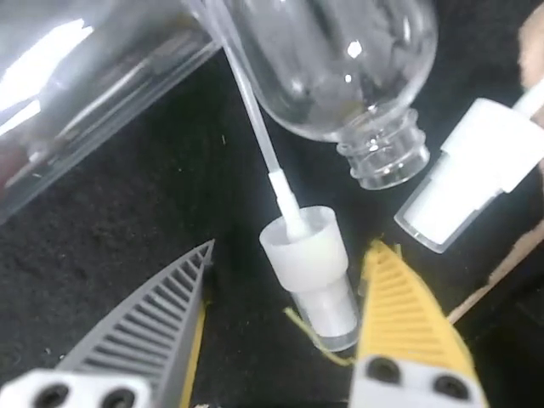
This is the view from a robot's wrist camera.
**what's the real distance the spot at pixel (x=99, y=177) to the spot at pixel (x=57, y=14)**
4.8 cm.

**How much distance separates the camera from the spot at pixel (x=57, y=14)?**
11.1 cm.

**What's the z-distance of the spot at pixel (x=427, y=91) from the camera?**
12.0 cm.

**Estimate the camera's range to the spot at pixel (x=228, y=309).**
13.9 cm.

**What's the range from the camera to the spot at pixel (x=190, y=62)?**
11.6 cm.

